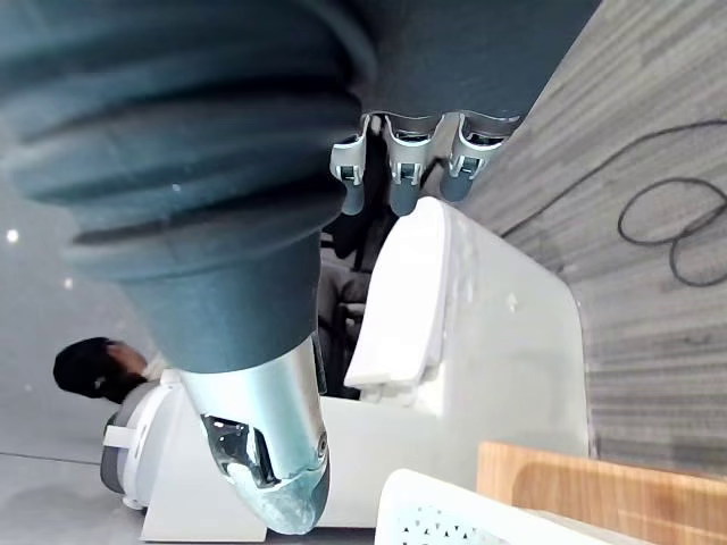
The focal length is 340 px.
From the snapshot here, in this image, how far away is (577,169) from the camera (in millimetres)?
893

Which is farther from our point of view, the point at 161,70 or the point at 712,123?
the point at 712,123

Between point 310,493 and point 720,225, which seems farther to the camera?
point 720,225

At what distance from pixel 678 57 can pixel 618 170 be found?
256mm

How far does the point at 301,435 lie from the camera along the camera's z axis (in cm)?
8.8

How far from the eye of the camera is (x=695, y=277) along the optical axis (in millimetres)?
587

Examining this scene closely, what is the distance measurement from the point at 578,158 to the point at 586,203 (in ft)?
0.49

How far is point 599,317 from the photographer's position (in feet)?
2.39

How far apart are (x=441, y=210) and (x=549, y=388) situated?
0.38 meters

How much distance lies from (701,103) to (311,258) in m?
0.97

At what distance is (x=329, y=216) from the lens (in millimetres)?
60

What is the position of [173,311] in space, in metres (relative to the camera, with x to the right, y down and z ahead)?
(-0.032, 0.005, 0.060)

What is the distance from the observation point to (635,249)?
69.6 centimetres

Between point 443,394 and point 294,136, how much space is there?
20.52 inches

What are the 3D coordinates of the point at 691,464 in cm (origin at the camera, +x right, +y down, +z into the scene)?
(52.9, 28.3, 52.4)

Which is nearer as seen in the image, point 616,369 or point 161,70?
point 161,70

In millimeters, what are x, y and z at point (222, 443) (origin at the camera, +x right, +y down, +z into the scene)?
(-32, 39, 84)

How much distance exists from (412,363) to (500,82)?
0.53 meters

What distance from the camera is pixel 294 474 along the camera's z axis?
0.310 ft

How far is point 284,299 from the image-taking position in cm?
6.3

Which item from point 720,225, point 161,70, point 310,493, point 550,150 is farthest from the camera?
point 550,150

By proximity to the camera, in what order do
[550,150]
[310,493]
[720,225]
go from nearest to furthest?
[310,493], [720,225], [550,150]

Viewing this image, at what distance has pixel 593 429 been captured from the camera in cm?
67.4
